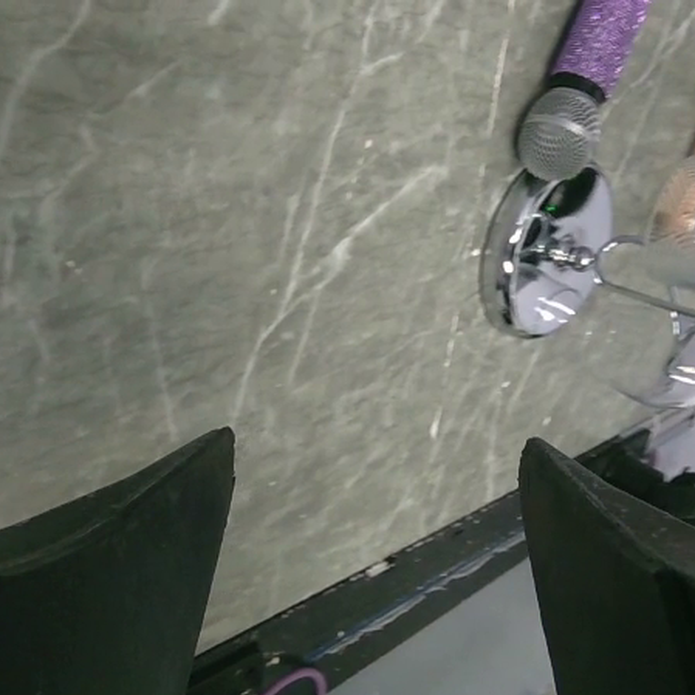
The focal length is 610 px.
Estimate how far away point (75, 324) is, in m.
0.259
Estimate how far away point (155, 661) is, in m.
0.103
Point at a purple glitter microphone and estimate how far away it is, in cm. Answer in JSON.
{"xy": [559, 132], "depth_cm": 37.9}
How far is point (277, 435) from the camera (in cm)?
36.6
